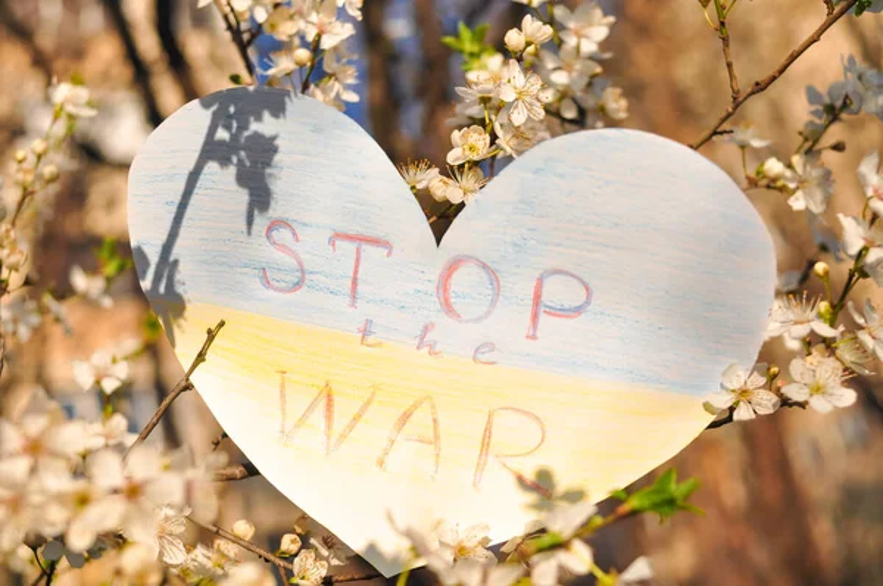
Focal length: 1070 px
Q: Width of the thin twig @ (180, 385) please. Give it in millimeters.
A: ~4 mm.
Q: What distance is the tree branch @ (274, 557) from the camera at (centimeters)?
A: ~32.6 cm.
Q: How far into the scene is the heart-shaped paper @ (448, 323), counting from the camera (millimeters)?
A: ~329 mm.
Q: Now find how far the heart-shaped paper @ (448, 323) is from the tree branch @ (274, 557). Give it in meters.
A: ~0.089 m.
